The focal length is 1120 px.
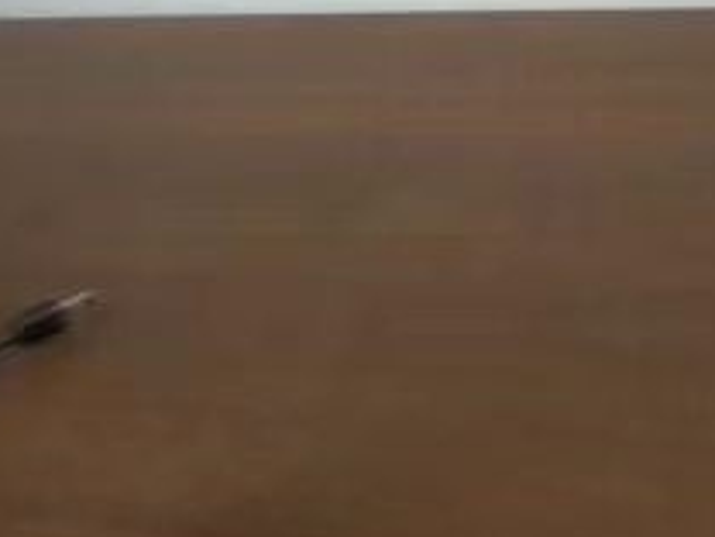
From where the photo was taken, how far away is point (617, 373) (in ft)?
1.20

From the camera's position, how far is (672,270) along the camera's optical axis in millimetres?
406

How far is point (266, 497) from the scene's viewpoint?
0.35 meters

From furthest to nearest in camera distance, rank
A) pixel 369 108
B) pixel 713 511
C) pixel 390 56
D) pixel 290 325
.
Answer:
pixel 390 56
pixel 369 108
pixel 290 325
pixel 713 511

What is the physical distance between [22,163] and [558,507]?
0.34 m

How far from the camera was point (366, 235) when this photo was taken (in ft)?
1.51

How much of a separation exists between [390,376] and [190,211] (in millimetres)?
152

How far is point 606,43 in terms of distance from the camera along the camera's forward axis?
22.51 inches

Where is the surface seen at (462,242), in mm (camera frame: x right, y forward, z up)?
(42, 443, 11)

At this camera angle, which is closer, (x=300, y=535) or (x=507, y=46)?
(x=300, y=535)

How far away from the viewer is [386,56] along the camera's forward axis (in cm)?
59.6

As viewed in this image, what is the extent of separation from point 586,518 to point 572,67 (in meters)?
0.29

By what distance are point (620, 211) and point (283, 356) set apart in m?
0.15

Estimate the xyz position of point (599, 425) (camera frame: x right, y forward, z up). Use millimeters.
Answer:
(76, 349, -48)

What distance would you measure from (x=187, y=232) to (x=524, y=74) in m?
0.19

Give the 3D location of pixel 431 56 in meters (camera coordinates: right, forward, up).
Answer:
(0.040, 0.588, 0.113)

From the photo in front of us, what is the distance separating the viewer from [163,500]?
1.178 feet

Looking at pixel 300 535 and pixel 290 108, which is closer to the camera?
pixel 300 535

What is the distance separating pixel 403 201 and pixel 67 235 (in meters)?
0.14

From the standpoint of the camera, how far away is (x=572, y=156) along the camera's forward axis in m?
0.48

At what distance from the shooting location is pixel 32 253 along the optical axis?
0.49 meters

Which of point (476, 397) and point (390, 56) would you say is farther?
point (390, 56)

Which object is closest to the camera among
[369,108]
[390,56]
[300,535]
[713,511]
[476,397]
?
[713,511]
